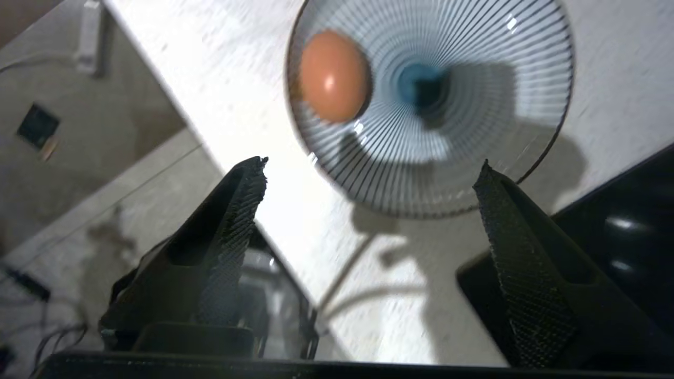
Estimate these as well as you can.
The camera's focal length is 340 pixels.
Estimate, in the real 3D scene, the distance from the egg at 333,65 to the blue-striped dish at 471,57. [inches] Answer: 3.7 in
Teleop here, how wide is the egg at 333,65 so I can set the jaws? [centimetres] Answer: 4.0 cm
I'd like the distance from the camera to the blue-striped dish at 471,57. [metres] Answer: 0.218 m
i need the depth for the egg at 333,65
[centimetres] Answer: 19.0 cm
